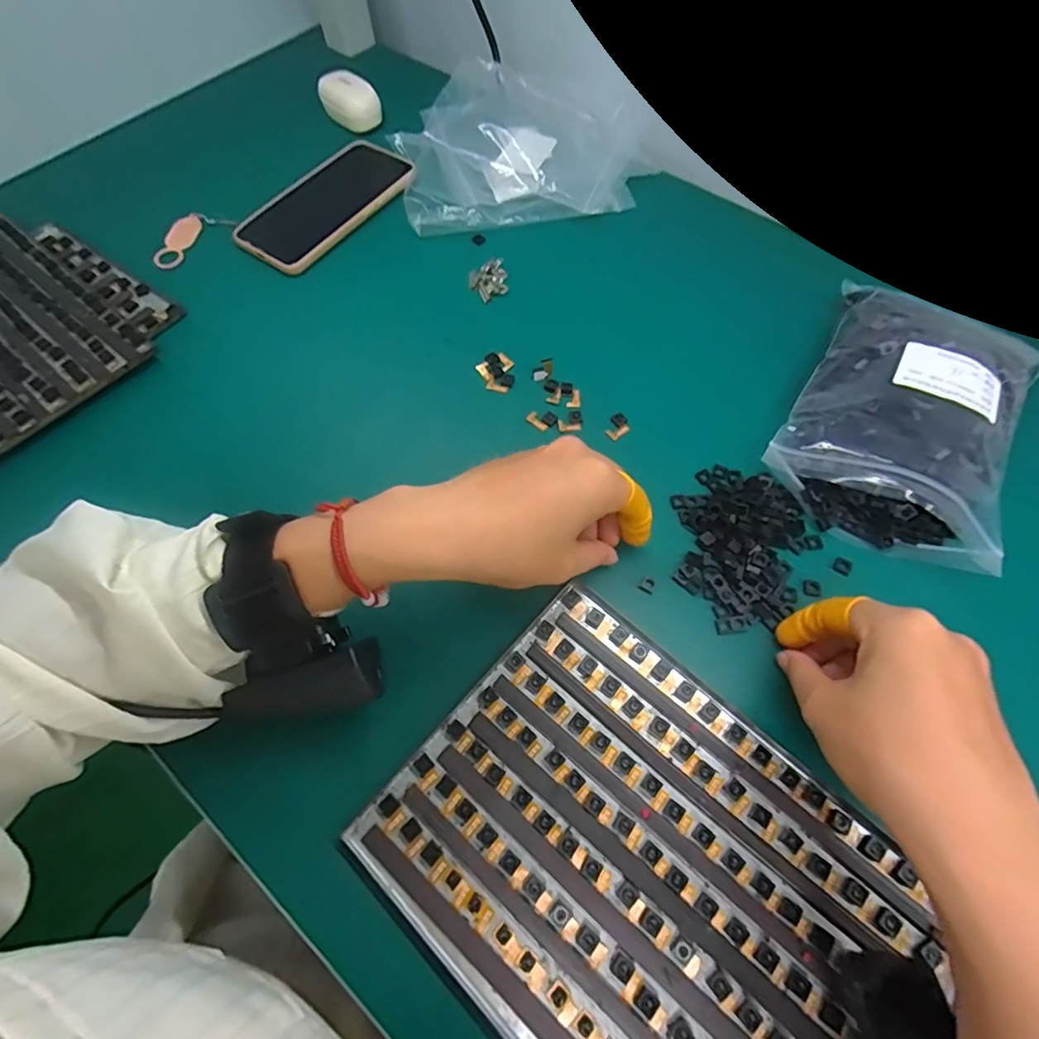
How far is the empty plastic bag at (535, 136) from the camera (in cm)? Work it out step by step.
Edge pixels: (393, 146), (638, 148)
True size across the line of sight ≈ 21.9 cm
Size in the image = √((638 - 393)² + (148 - 146)²) = 245 px
Focal length ≈ 530 px
Depth = focal length · true size / size in the image = 530 · 21.9 / 245 = 47.4 cm
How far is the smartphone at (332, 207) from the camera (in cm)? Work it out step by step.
Edge pixels: (257, 258), (394, 153)
True size across the line of sight ≈ 14.9 cm
Size in the image = √((394 - 257)² + (258 - 153)²) = 173 px
Depth = focal length · true size / size in the image = 530 · 14.9 / 173 = 45.6 cm
